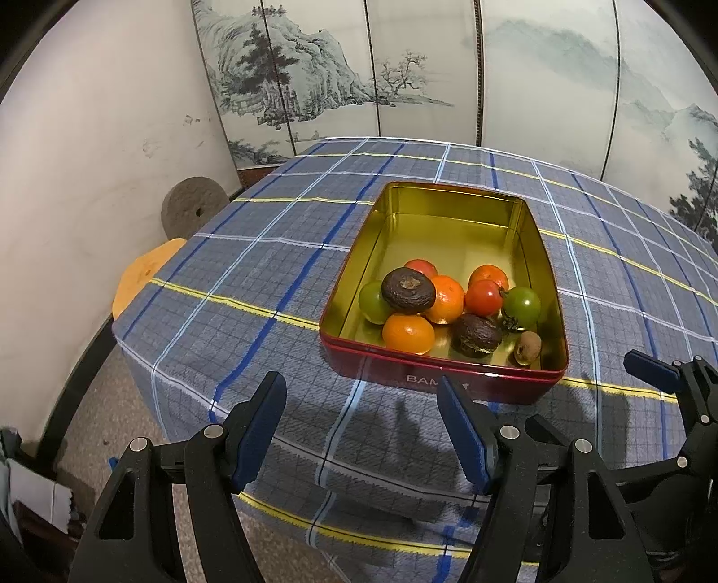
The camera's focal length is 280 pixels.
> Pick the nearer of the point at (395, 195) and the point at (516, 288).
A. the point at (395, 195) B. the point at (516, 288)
B
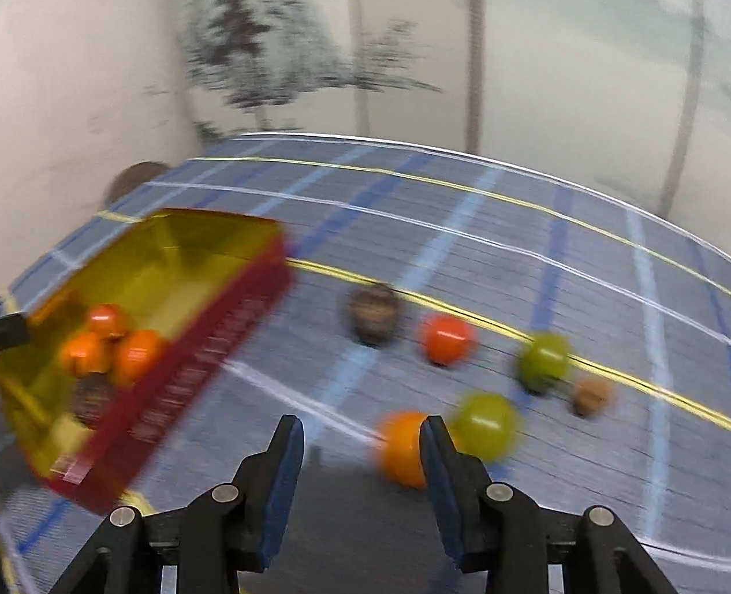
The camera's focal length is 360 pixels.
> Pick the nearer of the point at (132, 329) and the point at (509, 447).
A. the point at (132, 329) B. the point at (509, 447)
B
